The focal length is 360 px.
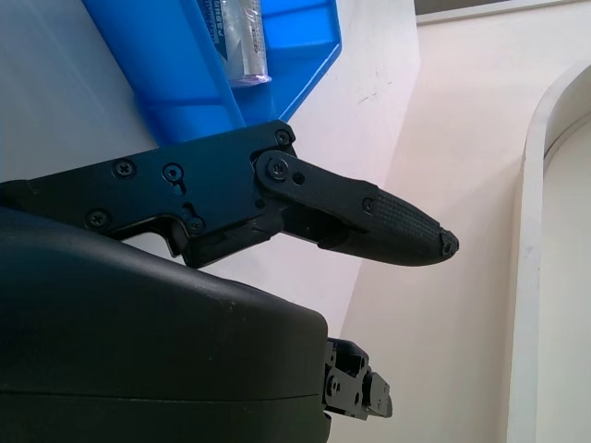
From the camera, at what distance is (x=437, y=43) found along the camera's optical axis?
779 mm

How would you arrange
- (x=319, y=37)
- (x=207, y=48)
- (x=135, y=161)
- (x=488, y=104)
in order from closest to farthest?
(x=135, y=161) → (x=207, y=48) → (x=319, y=37) → (x=488, y=104)

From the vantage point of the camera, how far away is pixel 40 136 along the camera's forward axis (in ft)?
0.56

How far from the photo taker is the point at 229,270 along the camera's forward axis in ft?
0.97

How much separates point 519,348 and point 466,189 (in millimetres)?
292

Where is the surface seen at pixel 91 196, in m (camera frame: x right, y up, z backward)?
(-0.042, 0.005, -0.072)

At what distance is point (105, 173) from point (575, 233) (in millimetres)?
634

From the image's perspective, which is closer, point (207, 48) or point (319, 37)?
point (207, 48)

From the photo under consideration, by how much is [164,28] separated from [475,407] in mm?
515

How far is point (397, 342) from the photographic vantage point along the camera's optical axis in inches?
20.39

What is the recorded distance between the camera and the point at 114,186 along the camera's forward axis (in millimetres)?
73

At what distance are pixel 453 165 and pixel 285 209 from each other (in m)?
0.61

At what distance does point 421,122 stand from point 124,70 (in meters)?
0.60

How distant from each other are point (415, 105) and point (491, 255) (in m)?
0.34

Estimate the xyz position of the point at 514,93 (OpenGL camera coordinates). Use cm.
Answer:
(38.6, 23.5, -65.7)

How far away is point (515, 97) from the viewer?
652 millimetres

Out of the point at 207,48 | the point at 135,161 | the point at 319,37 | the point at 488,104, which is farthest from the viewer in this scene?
the point at 488,104

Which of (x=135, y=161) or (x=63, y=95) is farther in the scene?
(x=63, y=95)

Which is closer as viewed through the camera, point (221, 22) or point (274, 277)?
point (221, 22)

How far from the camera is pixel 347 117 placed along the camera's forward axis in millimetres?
473

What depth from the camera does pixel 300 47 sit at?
0.972ft

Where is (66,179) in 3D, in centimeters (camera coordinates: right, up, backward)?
(-4.6, 0.8, -7.0)

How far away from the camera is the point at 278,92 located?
25.1cm
